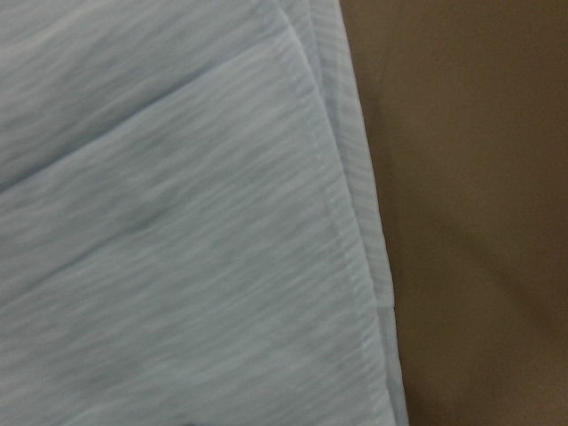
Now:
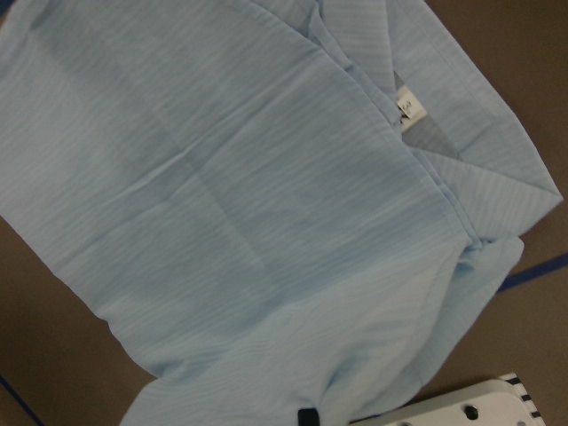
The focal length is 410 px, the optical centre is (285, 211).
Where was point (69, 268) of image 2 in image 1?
out of view
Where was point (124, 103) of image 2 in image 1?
out of view
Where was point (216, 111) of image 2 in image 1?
out of view
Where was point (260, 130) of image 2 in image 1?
[62, 203]
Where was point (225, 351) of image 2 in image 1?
out of view
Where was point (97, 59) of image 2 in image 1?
out of view
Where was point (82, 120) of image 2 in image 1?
out of view
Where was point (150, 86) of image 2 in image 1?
out of view
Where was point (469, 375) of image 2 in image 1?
out of view
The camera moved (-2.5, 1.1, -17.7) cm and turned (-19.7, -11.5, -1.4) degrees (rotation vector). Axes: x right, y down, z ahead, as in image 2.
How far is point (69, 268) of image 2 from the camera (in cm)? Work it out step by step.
In image 1: out of view, so can't triangulate
Depth ≈ 39.3 cm
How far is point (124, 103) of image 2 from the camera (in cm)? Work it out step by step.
In image 1: out of view, so can't triangulate
Depth ≈ 32.7 cm
